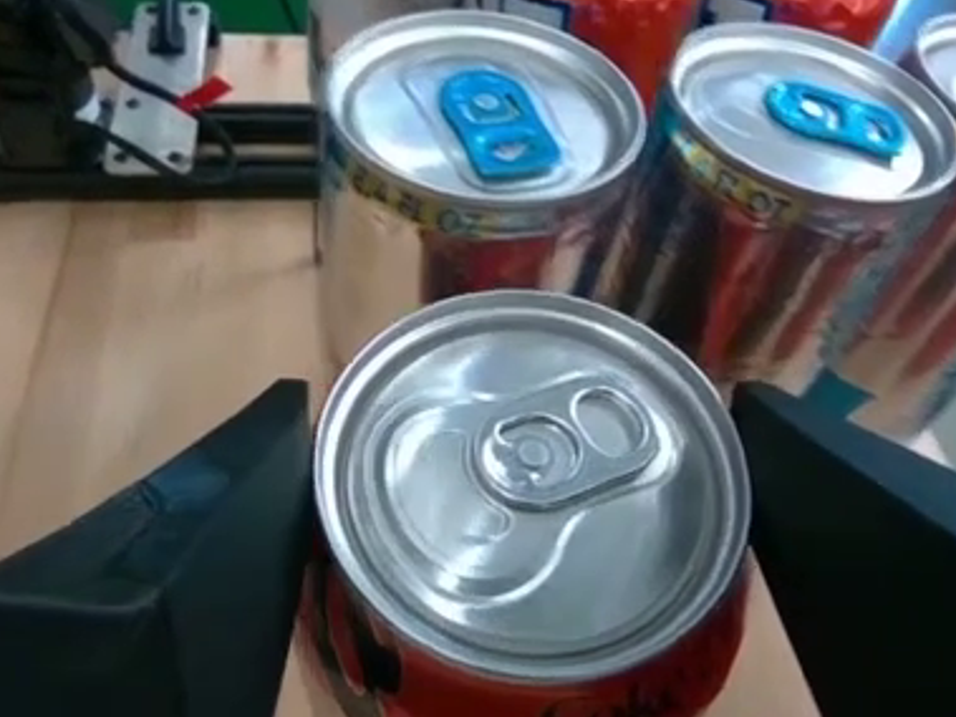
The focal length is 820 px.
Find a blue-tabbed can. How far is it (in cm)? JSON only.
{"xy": [480, 127], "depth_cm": 12.6}
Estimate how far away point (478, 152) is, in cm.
12.3
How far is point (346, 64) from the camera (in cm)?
13.2
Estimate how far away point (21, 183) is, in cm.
46.4
